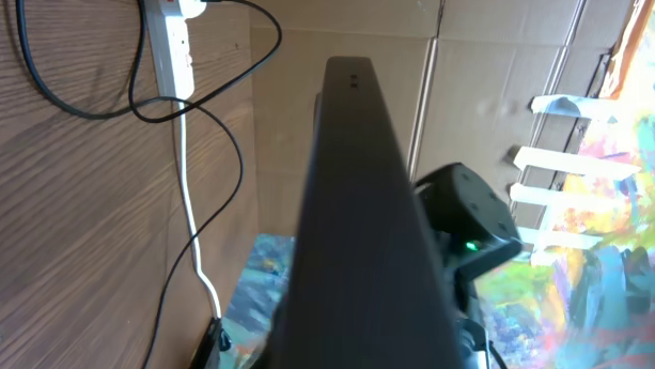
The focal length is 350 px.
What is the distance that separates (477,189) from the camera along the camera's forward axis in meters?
0.235

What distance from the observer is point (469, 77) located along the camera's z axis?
0.865m

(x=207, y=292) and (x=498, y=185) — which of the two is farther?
(x=498, y=185)

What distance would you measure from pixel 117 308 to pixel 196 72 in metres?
0.360

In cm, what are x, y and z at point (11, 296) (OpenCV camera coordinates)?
(-23.8, 8.4, 25.5)

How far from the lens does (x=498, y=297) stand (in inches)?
47.22

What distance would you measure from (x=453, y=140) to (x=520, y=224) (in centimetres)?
36.2

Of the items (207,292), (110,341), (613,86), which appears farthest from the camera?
(613,86)

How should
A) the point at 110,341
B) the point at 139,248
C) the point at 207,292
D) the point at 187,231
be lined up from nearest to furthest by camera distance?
the point at 110,341, the point at 139,248, the point at 187,231, the point at 207,292

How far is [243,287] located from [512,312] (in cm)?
95.9

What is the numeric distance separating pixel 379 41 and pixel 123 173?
665 millimetres

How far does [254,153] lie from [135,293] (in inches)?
23.24

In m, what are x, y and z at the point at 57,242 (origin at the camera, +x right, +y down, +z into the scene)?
(-0.234, 0.050, 0.294)

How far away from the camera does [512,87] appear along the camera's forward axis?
0.871 m

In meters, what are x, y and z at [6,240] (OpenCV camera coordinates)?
(-0.235, 0.041, 0.249)

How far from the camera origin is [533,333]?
49.77 inches

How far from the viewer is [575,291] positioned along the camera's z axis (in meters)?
1.166

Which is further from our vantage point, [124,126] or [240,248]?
[240,248]

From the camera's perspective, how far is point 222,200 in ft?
2.361

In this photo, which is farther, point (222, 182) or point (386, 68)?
point (386, 68)

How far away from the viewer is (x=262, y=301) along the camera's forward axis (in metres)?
1.246

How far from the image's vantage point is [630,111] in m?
0.885

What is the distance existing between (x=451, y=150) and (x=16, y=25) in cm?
90.7
